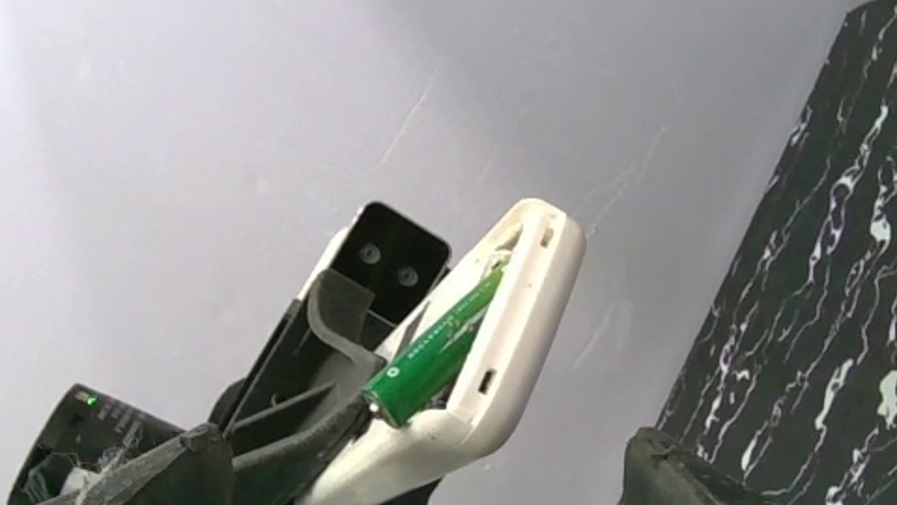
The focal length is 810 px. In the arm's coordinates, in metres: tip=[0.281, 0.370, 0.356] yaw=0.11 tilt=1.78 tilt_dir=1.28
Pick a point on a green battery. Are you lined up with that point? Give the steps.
Green battery: pixel (404, 388)
Where the gripper would land if lowered vertically: (420, 446)
Gap right in the picture ~ 0.009 m
Gap up in the picture ~ 0.001 m
Picture right, in the arm's axes = (cos(yaw), sin(yaw)) = (cos(0.11), sin(0.11)) = (0.994, 0.110)
Picture up, in the arm's axes = (-sin(yaw), cos(yaw)) = (-0.110, 0.994)
Move = gap right * picture right + gap up * picture up = 0.009 * (0.994, 0.110) + 0.001 * (-0.110, 0.994) = (0.009, 0.002) m
Target = tip + move = (0.281, 0.370) + (0.009, 0.002) = (0.290, 0.372) m
Length of the move = sqrt(0.009**2 + 0.002**2) = 0.009 m
Lined up (within 0.02 m)? 0.009 < 0.02, so yes
